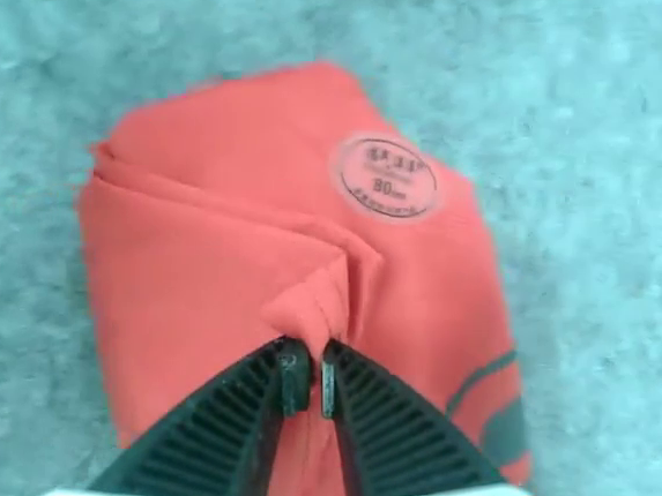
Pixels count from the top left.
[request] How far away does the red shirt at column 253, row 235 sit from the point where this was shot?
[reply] 148 mm
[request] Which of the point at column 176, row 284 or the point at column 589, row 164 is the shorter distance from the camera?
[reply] the point at column 176, row 284
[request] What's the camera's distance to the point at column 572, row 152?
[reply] 206 mm
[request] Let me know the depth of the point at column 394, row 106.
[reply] 186 mm
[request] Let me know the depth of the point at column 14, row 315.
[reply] 162 mm
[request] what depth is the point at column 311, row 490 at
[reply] 152 mm
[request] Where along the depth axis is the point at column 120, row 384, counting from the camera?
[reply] 154 mm
